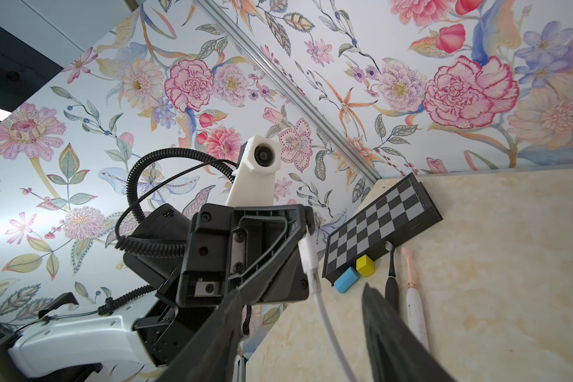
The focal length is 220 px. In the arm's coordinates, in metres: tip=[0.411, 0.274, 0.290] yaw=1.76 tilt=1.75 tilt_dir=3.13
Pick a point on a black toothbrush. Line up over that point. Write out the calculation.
Black toothbrush: at (391, 286)
Going straight down, the gripper lands: below the picture
Offset right in the picture ≈ -0.024 m
Offset up in the picture ≈ 0.274 m
Picture right, in the arm's axes = (cos(yaw), sin(yaw)) = (cos(1.76), sin(1.76)) = (-0.188, 0.982)
Picture up, in the arm's axes = (-sin(yaw), cos(yaw)) = (-0.982, -0.188)
Move = offset right × picture right + offset up × picture up = -0.024 × (-0.188, 0.982) + 0.274 × (-0.982, -0.188) = (-0.265, -0.075) m
Goal = tip + move = (0.411, 0.274) + (-0.265, -0.075) = (0.146, 0.199) m
Length of the move = √((-0.265)² + (-0.075)²) = 0.275 m
Lined up to begin with (within 0.02 m)? 0.275 ≥ 0.02, so no
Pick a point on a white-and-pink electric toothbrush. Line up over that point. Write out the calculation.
White-and-pink electric toothbrush: at (415, 306)
Going straight down, the gripper lands: below the picture
Offset right in the picture ≈ -0.009 m
Offset up in the picture ≈ 0.225 m
Picture right, in the arm's axes = (cos(yaw), sin(yaw)) = (cos(1.76), sin(1.76)) = (-0.188, 0.982)
Picture up, in the arm's axes = (-sin(yaw), cos(yaw)) = (-0.982, -0.188)
Move = offset right × picture right + offset up × picture up = -0.009 × (-0.188, 0.982) + 0.225 × (-0.982, -0.188) = (-0.219, -0.051) m
Goal = tip + move = (0.411, 0.274) + (-0.219, -0.051) = (0.192, 0.223) m
Length of the move = √((-0.219)² + (-0.051)²) = 0.225 m
Lined up to begin with (within 0.02 m)? 0.225 ≥ 0.02, so no
